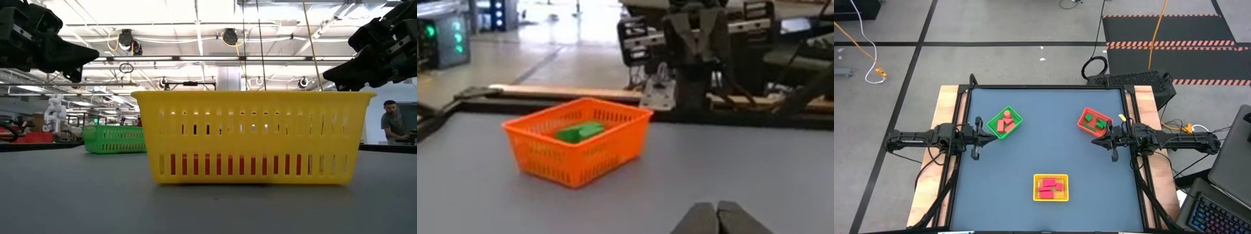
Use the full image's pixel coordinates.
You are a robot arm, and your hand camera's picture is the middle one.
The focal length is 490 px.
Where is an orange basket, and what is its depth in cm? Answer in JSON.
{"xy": [577, 156], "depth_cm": 50.9}
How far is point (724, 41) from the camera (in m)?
0.557
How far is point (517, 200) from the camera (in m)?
0.504
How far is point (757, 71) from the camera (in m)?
0.984
